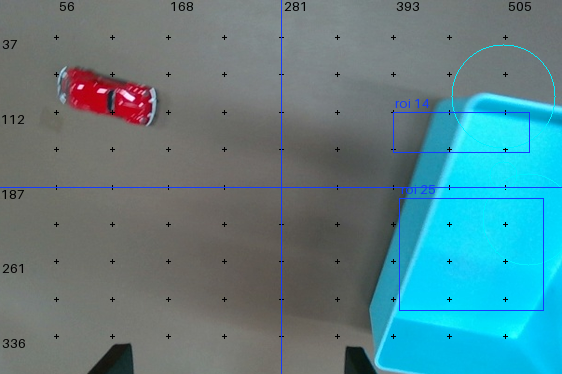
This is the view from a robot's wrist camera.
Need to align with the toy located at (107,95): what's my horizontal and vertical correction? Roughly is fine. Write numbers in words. one hundred sixty-six millimetres to the left; one hundred seventy-seven millimetres up
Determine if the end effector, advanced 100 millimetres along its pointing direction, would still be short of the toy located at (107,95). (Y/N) Y
